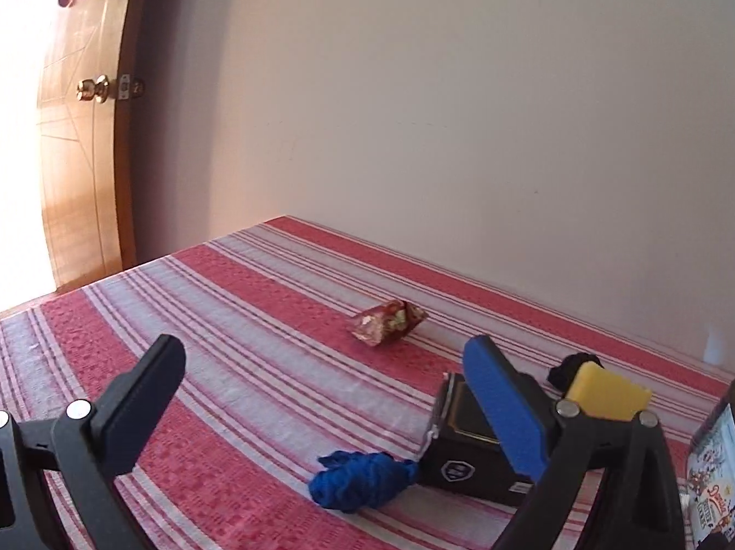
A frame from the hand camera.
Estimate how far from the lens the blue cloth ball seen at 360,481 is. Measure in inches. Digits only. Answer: 5.2
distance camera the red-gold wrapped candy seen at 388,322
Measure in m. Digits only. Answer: 0.265
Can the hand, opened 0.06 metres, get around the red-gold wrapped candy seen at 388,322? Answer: yes
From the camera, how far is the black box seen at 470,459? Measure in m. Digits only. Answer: 0.134
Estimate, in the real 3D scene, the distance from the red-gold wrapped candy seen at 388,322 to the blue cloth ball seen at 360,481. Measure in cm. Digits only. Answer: 14.7
